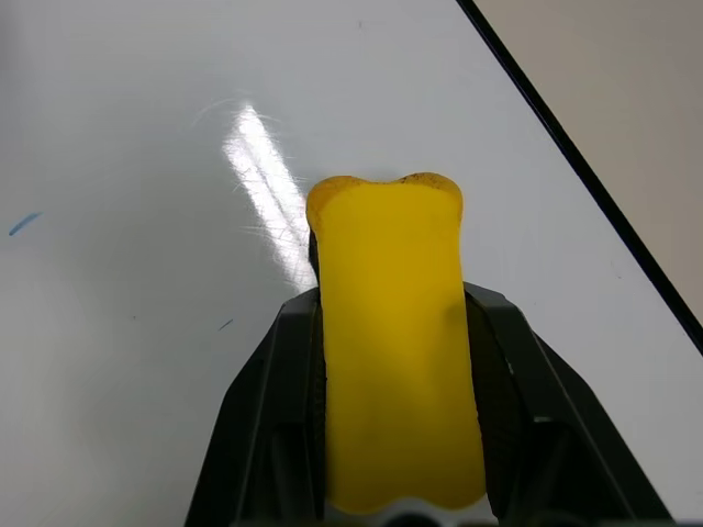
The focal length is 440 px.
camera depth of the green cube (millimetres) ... no green cube in this image
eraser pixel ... (393, 342)
